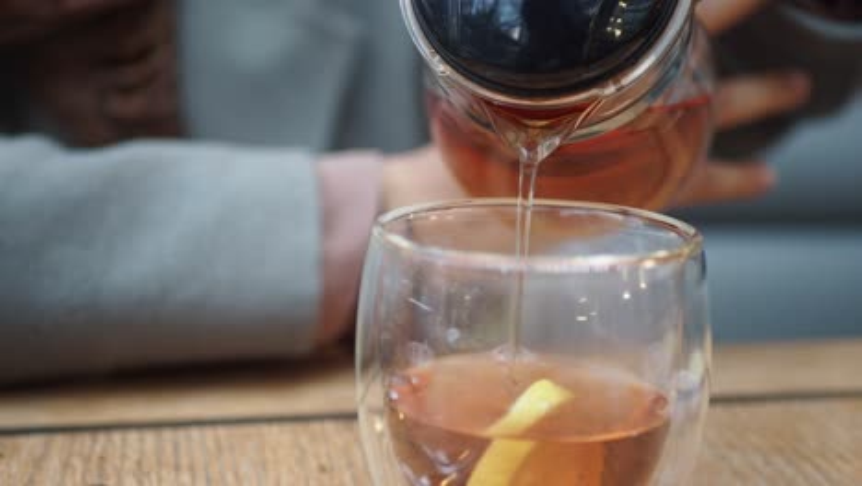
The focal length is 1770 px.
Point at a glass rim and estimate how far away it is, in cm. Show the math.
Location: (542, 260)
Edges: (372, 234), (700, 242)
Apparent size = sqrt((700 - 372)^2 + (242 - 234)^2) = 328 px
Actual size: about 8.4 cm
Depth = focal length * actual size / apparent size = 1770 * 8.4 / 328 = 45.3 cm
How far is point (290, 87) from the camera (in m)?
0.817
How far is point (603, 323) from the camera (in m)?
0.456
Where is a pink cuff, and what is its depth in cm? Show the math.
Location: (345, 232)
Edges: (330, 341), (354, 151)
Apparent size = sqrt((354 - 330)^2 + (341 - 151)^2) = 192 px
Actual size: about 7.2 cm
Depth = focal length * actual size / apparent size = 1770 * 7.2 / 192 = 66.4 cm
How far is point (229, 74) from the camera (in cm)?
81.2
